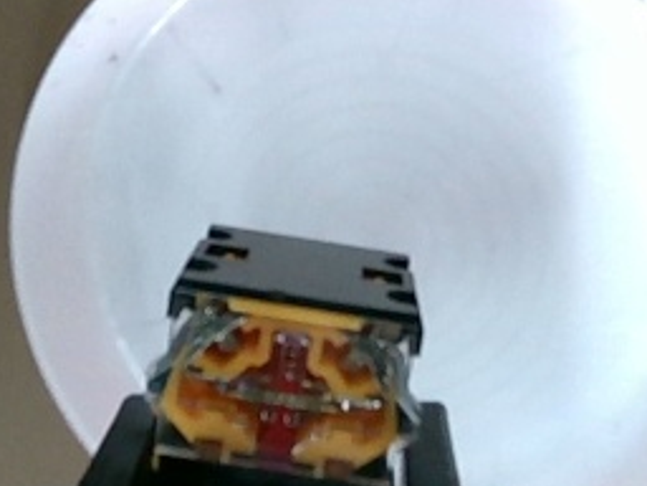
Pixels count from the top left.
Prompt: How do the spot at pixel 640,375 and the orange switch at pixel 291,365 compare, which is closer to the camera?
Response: The orange switch at pixel 291,365, by the look of it.

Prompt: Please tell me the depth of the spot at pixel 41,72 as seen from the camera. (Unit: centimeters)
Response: Around 26.4 cm.

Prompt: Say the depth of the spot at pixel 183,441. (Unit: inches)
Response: 5.7 in, roughly.

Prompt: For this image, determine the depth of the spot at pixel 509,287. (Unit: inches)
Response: Looks like 10.0 in.

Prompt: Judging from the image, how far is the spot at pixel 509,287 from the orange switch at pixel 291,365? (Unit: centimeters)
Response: About 12.3 cm apart.

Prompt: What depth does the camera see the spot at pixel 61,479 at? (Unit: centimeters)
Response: I'd say 30.4 cm.

